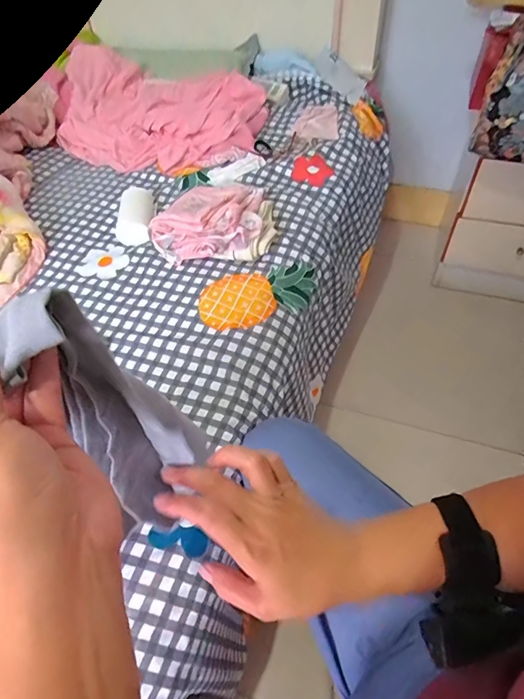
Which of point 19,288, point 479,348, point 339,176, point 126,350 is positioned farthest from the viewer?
point 479,348

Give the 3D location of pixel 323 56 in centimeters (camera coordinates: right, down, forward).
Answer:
(16.0, -76.4, 111.6)

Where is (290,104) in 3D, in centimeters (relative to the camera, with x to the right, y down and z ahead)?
(7.3, -62.8, 109.7)

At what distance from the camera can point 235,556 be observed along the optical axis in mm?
289

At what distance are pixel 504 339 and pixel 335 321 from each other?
702 mm

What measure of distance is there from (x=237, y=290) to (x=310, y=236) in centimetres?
19.7

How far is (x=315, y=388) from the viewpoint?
2.946 feet

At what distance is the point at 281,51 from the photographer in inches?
44.26

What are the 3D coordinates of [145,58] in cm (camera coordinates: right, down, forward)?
(-29.9, -75.0, 110.2)

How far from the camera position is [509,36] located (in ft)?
2.811

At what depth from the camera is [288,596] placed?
0.945 feet

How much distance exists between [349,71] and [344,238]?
49.2 centimetres

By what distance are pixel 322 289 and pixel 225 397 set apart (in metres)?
0.328

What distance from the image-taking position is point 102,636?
14.7cm

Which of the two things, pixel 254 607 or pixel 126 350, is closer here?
pixel 254 607

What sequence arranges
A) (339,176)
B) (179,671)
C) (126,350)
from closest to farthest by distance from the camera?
1. (179,671)
2. (126,350)
3. (339,176)

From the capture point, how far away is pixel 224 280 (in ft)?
2.397

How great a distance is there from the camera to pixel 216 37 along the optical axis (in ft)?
4.022

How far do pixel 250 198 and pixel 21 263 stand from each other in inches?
16.94

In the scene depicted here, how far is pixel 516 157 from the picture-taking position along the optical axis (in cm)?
89.4

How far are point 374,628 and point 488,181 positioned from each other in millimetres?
968

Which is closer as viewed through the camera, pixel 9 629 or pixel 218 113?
pixel 9 629

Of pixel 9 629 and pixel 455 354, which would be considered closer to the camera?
pixel 9 629
